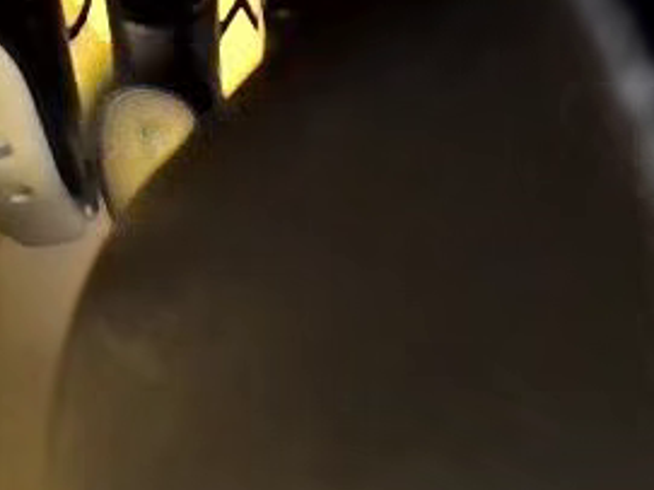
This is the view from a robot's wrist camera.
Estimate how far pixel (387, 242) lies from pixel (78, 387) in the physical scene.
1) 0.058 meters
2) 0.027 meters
1) 0.058 meters
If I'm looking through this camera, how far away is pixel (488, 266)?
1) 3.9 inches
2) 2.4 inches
2) 2.4 inches
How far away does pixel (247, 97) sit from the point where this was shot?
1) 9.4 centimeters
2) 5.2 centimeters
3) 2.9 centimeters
1) 9.4 centimeters
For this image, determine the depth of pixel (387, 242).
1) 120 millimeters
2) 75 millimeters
2) 75 millimeters
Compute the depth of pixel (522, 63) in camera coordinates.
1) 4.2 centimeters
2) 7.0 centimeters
2) 7.0 centimeters
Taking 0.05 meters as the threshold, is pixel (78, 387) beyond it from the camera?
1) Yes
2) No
1) Yes
